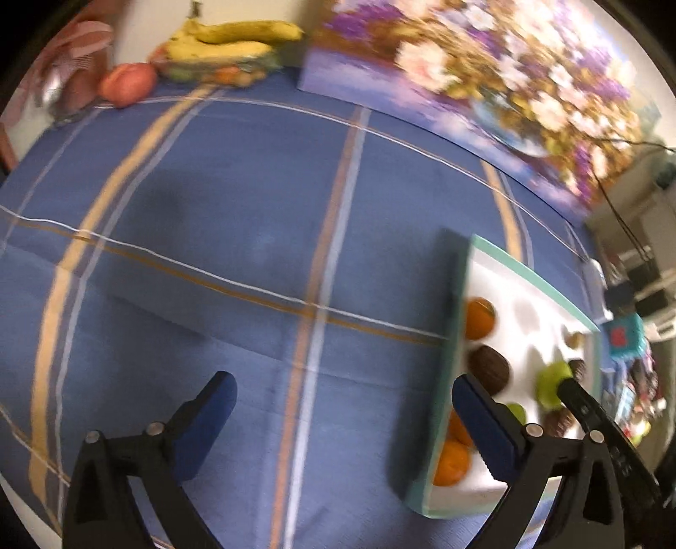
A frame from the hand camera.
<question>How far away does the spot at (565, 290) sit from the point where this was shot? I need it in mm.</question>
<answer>275 millimeters</answer>
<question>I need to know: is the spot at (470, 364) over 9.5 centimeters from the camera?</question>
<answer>Yes</answer>
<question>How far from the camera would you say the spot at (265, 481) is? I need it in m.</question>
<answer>0.130 meters</answer>
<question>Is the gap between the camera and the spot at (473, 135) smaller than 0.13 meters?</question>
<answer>No</answer>
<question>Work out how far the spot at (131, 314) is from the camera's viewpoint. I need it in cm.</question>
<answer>13.9 centimeters</answer>
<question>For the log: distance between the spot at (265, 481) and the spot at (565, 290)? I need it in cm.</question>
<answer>42.1 centimeters</answer>
